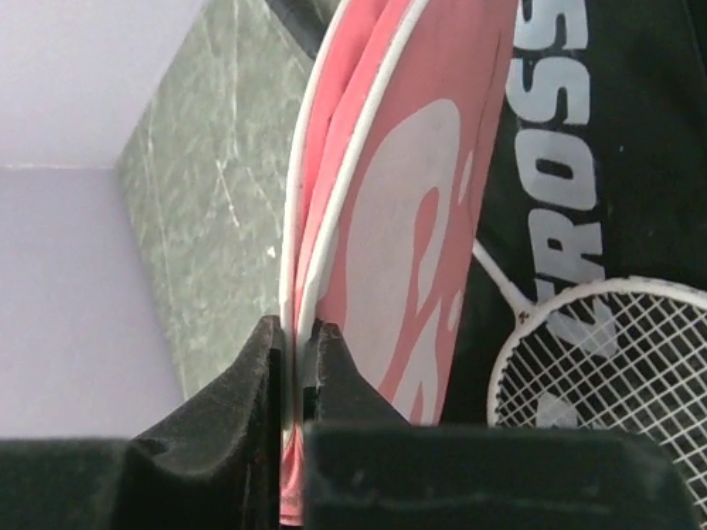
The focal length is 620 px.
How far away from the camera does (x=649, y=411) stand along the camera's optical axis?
1.092ft

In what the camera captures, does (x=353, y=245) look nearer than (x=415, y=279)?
Yes

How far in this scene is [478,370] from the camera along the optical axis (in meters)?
0.420

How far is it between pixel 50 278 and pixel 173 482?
0.868 m

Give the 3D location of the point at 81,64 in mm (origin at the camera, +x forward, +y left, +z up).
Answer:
(667, 303, 223)

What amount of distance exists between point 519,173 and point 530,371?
124 mm

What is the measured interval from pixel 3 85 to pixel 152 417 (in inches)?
17.76

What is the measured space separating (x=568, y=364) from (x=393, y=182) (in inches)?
9.95

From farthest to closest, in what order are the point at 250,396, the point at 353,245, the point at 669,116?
the point at 669,116 → the point at 353,245 → the point at 250,396

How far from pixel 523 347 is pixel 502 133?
134 mm

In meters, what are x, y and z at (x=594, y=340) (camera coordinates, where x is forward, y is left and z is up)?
(0.355, -0.137, -0.043)

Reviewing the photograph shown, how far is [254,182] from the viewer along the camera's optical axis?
2.005 ft

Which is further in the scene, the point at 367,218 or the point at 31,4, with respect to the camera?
the point at 31,4

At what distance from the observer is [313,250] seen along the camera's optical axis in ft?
0.436

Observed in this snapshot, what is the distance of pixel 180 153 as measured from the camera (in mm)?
723

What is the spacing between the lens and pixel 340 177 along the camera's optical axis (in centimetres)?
13.4

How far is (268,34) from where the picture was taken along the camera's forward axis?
0.552 m

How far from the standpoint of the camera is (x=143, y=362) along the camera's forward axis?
33.24 inches

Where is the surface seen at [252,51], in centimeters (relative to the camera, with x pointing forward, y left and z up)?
(57.5, 9.6, 20.2)

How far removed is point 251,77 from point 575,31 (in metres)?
0.336

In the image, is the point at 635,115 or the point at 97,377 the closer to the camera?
the point at 635,115

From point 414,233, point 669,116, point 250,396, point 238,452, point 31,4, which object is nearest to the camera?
point 238,452

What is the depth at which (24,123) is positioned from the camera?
0.740 meters
